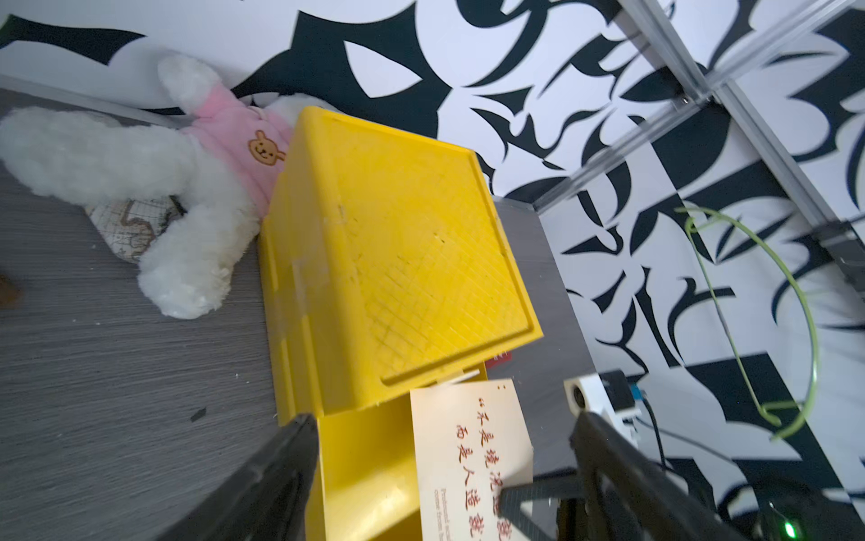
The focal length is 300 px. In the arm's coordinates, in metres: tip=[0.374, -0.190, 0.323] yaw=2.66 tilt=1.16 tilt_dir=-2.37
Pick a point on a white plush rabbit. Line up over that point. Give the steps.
White plush rabbit: pixel (141, 187)
Spot straight below the gripper: (342, 447)
Offset right in the image: about -0.173 m
Offset up in the image: about 0.194 m
Image right, in the arm's axes = (cos(yaw), sin(yaw)) = (cos(2.66), sin(2.66)) = (-0.886, 0.463)
Image up, in the arm's axes = (-sin(yaw), cos(yaw)) = (-0.463, -0.886)
Move = offset right * image right + offset up * image up = -0.173 * (-0.886, 0.463) + 0.194 * (-0.463, -0.886) = (0.063, -0.252) m
Goal = tip + move = (0.374, -0.190) + (0.063, -0.252) = (0.437, -0.442) m
Distance to move = sqrt(0.063^2 + (-0.252)^2) = 0.260 m
Lined up before the move (within 0.02 m)? 0.260 >= 0.02, so no
